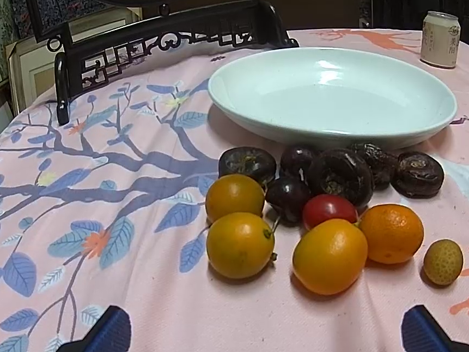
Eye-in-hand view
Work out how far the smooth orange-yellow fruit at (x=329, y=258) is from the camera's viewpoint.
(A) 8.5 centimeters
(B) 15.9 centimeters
B
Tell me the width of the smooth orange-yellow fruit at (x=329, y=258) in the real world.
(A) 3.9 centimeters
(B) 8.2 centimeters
A
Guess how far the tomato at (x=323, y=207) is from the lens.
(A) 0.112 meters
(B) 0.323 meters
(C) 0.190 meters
C
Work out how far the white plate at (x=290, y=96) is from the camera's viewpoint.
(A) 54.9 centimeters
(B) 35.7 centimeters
B
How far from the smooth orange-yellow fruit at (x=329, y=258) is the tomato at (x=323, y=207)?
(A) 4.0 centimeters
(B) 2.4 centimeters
A
